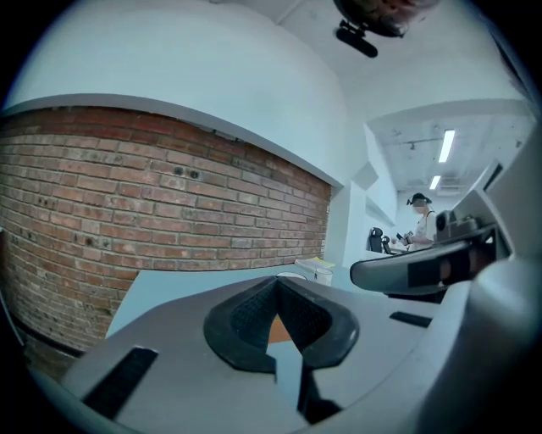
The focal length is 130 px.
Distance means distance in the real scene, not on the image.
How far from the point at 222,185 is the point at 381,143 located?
134.21 inches

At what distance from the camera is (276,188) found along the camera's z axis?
75.3cm

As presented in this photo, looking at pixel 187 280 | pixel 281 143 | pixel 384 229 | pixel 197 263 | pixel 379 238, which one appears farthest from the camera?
pixel 384 229

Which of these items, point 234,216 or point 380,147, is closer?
point 234,216

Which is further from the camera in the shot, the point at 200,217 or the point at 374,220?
the point at 374,220

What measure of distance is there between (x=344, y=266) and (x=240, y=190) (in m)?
0.99

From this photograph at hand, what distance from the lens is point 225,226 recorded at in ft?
1.94

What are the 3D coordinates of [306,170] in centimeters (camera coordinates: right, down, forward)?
(24.1, -33.7, 89.3)

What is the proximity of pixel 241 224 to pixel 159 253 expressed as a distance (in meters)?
0.40

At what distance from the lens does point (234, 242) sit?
2.023 ft

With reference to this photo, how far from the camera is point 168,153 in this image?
0.42 meters

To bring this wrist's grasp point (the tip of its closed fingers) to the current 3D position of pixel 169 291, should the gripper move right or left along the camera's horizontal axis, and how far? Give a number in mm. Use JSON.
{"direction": "left", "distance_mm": 356}

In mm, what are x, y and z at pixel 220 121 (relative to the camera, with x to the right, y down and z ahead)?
(-217, -391, 434)

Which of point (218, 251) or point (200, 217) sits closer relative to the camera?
point (200, 217)

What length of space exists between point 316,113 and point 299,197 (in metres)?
0.64

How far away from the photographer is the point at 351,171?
955 mm

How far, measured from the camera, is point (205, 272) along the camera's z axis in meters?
0.53

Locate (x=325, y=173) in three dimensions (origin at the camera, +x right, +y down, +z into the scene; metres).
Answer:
(0.358, -0.297, 0.817)

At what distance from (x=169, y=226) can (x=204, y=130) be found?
46.3cm

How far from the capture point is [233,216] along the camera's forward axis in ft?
2.00

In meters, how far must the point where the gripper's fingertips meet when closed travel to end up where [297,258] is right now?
0.83

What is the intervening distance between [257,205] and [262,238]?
0.19m

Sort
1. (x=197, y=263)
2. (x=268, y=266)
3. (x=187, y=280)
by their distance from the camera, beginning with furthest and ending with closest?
1. (x=268, y=266)
2. (x=197, y=263)
3. (x=187, y=280)

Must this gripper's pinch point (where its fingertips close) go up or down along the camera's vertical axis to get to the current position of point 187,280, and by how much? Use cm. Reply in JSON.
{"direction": "down", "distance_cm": 20.1}

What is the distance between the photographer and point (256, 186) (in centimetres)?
67.4

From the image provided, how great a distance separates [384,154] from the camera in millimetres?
2237

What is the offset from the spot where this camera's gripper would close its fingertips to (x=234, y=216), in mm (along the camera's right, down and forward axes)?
(-200, -54, 503)
